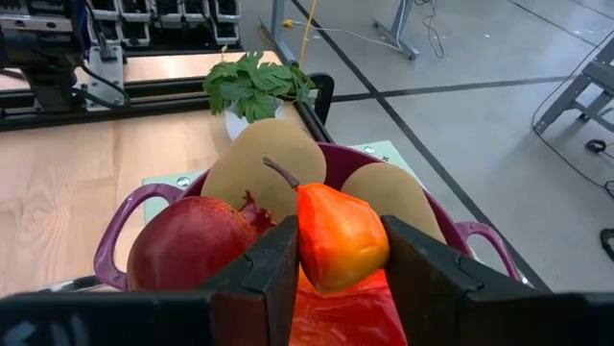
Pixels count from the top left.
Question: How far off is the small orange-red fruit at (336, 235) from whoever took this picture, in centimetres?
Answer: around 8.8 centimetres

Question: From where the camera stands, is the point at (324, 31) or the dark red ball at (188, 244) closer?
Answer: the dark red ball at (188, 244)

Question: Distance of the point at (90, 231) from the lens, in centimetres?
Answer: around 35.9 centimetres

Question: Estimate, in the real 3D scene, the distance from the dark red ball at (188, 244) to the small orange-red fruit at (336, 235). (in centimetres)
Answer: around 4.6 centimetres

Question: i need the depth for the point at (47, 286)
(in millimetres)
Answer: around 313 millimetres

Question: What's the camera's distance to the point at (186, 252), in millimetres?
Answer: around 94 millimetres

